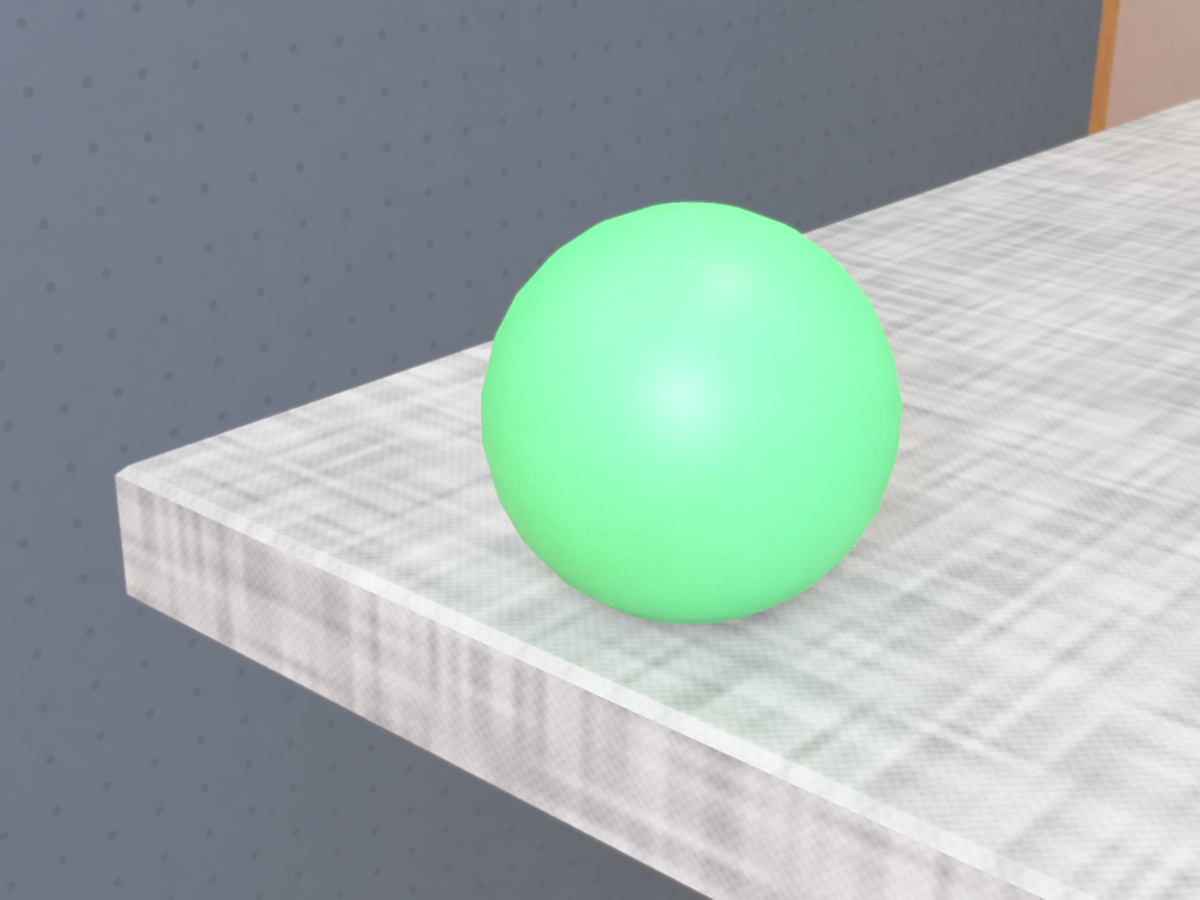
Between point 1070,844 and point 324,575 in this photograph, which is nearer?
point 1070,844

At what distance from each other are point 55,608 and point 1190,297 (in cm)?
43.8

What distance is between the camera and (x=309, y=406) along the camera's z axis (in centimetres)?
38.0

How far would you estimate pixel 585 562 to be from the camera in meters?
0.269

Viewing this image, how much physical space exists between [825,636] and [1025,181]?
317 mm

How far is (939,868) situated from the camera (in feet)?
0.784

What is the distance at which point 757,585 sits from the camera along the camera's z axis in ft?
0.879

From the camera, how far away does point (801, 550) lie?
26.5 cm

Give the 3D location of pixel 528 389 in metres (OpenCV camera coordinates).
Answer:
(-0.011, -0.009, 0.265)

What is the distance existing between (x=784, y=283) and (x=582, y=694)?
0.070 metres

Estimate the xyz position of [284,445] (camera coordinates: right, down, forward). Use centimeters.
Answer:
(-6.3, -0.1, 36.0)

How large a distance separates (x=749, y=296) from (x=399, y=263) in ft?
1.749

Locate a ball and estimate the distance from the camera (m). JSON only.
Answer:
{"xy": [691, 413], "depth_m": 0.253}

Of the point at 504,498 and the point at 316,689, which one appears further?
the point at 316,689

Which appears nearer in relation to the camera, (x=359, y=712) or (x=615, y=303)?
(x=615, y=303)

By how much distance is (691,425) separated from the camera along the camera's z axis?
25.4 cm

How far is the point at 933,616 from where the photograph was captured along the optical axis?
29.5cm

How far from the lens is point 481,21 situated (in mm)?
777
